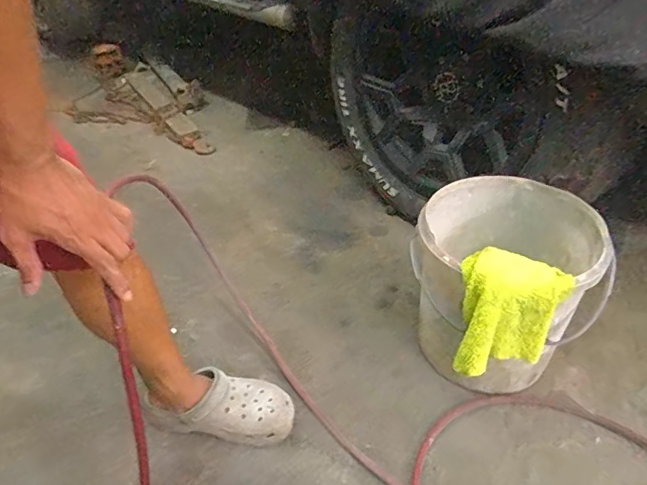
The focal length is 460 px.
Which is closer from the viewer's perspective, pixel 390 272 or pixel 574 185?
pixel 574 185

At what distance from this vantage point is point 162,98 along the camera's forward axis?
6.925 feet

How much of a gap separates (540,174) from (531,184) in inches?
5.96

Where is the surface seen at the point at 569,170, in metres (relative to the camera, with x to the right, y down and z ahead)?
(0.488, -0.143, 0.948)

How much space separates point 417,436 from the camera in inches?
32.49

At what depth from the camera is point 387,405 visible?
873 millimetres

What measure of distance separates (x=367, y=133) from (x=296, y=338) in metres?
0.642

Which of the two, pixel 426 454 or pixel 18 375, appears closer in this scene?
pixel 426 454

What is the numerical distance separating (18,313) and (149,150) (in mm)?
846

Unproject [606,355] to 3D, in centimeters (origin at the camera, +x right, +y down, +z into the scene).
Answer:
(56.0, 22.3, 94.9)

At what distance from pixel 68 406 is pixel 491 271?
31.89 inches

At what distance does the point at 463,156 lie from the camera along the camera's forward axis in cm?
113.6

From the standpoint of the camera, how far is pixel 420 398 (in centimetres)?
88.7

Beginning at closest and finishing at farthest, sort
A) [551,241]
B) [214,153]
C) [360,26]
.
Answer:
[551,241]
[360,26]
[214,153]

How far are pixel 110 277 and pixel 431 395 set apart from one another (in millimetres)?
650

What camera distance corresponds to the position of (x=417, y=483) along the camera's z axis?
75.7 centimetres

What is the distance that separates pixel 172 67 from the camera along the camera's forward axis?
2.188 metres

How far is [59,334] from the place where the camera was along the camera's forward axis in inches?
40.39

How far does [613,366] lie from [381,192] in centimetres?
68.5

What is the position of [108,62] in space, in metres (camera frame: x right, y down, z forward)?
(-1.133, -0.948, 2.370)

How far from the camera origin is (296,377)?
3.014 ft

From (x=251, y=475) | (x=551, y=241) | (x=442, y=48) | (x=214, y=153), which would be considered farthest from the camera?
(x=214, y=153)

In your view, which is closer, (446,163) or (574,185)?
(574,185)
